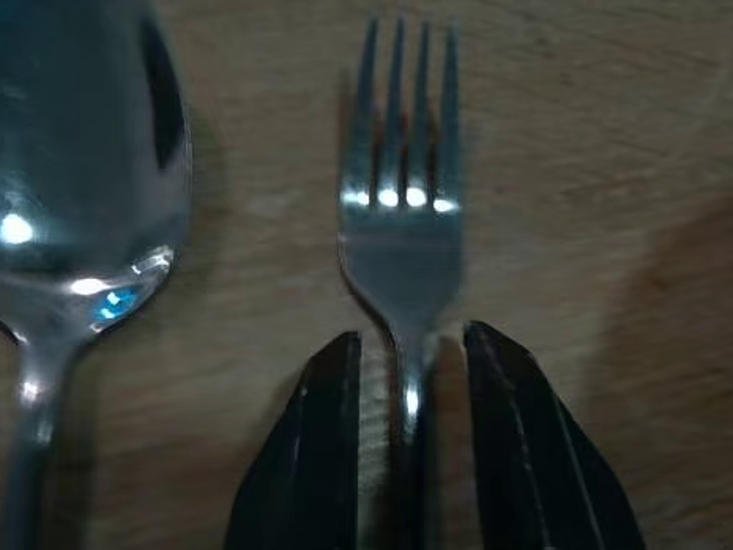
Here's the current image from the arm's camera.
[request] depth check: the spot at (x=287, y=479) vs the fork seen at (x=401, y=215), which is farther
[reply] The fork seen at (x=401, y=215) is more distant.
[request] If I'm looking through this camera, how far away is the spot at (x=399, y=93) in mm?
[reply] It's roughly 124 mm from the lens.
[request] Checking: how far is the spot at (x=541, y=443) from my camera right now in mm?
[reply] Maybe 75 mm.
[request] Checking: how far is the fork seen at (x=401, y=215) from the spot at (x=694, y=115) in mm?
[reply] Around 75 mm.
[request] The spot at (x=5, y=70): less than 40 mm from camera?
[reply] no
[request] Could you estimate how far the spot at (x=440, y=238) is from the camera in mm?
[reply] Looks like 115 mm.
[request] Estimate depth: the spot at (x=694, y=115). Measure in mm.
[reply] The camera is 139 mm from the spot at (x=694, y=115).
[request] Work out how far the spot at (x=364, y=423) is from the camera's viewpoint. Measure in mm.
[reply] 100 mm from the camera.
